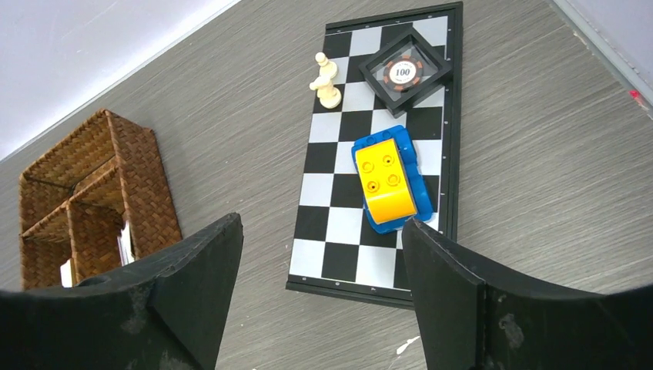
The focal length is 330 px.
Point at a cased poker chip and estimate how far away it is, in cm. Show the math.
Pixel: (404, 71)
Endpoints: (383, 73), (422, 73)
Apparent size = 422 - 383 = 39 px
Actual size ≈ 4.0 cm
Distance from the camera = focal length * actual size / apparent size = 330 * 4.0 / 39 = 33.8 cm
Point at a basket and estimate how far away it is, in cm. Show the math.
Pixel: (100, 193)
Endpoints: (20, 214), (165, 175)
Apparent size = sqrt((165 - 20)^2 + (214 - 175)^2) = 150 px
Actual size ≈ 21.2 cm
Distance from the camera = focal length * actual size / apparent size = 330 * 21.2 / 150 = 46.6 cm
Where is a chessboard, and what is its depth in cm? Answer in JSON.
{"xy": [339, 232], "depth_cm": 33.3}
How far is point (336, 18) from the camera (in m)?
0.456
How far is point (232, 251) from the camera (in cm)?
13.7
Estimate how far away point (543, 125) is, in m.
0.326
